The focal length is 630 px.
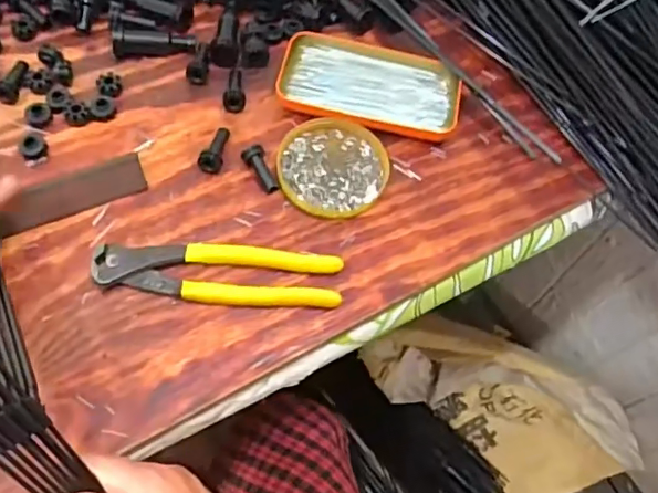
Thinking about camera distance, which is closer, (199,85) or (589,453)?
(199,85)

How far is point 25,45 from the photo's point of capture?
1.703ft

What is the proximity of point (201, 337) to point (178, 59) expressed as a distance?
0.806 ft

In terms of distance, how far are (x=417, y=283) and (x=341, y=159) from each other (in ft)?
0.372

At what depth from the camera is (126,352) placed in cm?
40.5

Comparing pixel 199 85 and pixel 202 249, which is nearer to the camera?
pixel 202 249

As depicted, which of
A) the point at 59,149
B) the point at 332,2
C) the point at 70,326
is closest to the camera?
the point at 70,326

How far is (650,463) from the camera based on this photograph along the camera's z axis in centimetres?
107.2

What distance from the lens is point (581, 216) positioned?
0.530m

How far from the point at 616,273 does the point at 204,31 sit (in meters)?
0.729

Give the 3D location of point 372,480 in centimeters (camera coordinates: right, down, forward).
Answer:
(7.3, 39.7, 108.0)

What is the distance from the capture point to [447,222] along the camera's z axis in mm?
478

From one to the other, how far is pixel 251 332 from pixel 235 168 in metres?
0.134

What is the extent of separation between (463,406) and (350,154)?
0.801m

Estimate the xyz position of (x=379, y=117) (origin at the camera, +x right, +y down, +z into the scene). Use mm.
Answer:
(40, -102, 506)

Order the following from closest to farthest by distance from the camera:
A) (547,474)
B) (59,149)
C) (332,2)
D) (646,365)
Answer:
(59,149)
(332,2)
(646,365)
(547,474)

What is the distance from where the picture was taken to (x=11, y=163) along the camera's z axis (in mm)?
458

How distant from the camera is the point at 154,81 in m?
0.512

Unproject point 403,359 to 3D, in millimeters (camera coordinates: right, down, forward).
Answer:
(126, 193, 1084)

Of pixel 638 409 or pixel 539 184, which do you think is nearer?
pixel 539 184

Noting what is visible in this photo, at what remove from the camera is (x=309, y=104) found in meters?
0.511

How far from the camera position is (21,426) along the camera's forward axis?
0.298 m

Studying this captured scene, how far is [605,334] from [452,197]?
710 mm
